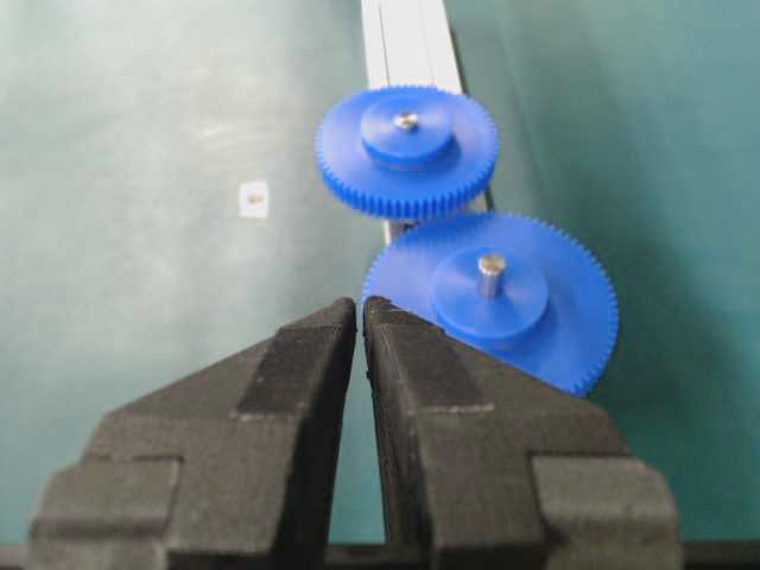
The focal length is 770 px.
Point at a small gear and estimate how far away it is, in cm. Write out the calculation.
Position in the image: (405, 153)
Endpoints: (316, 153), (496, 153)
Apparent size = 496 - 316 = 180 px
Real size ≈ 9.4 cm
Depth = focal length * real size / apparent size = 770 * 9.4 / 180 = 40.2 cm
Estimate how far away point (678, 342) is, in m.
0.412
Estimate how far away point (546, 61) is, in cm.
56.7
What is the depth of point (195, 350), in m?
0.427
